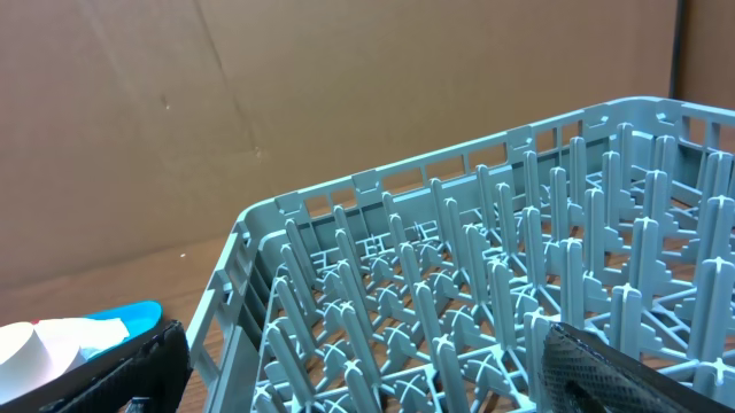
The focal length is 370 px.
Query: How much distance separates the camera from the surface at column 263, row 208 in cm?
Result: It's roughly 44.3 centimeters from the lens.
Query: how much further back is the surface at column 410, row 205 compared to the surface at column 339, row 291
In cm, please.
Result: About 6.3 centimeters further away.
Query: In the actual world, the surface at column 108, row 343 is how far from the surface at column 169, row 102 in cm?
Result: It comes to 33.3 centimeters.
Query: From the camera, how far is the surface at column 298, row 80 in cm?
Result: It's roughly 54.2 centimeters from the lens.
